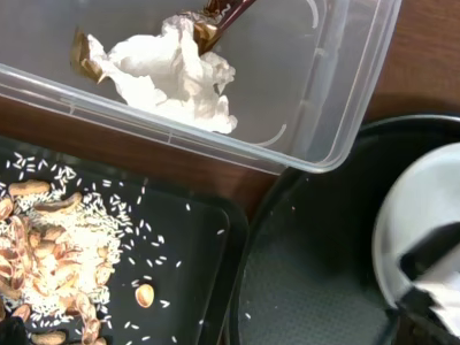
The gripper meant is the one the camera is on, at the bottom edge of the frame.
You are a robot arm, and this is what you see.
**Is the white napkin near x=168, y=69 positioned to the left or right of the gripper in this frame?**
Left!

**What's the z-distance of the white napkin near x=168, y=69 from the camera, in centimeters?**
It's roughly 26.6 cm from the lens.

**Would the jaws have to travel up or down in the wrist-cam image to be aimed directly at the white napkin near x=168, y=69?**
It has to go up to point at the white napkin near x=168, y=69.

